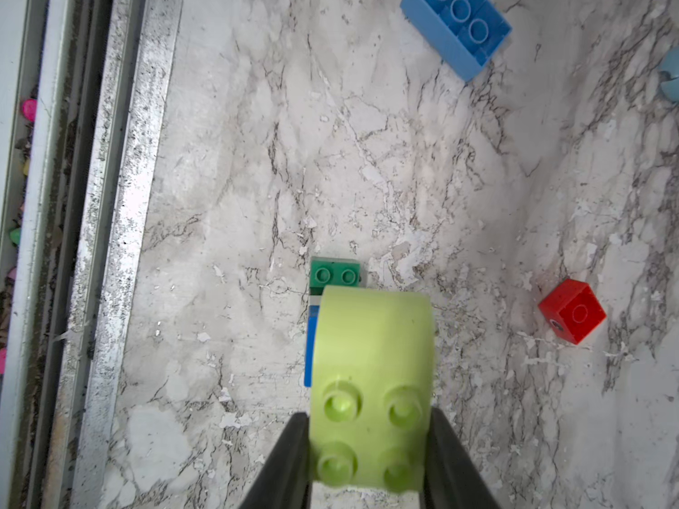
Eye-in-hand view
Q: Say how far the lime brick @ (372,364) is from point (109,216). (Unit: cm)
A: 22.0 cm
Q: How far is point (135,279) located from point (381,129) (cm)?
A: 18.5 cm
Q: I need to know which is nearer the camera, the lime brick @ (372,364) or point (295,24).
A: The lime brick @ (372,364)
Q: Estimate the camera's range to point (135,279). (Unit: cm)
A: 20.3 cm
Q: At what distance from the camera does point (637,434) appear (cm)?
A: 25.8 cm
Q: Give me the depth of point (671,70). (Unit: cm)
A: 21.4 cm
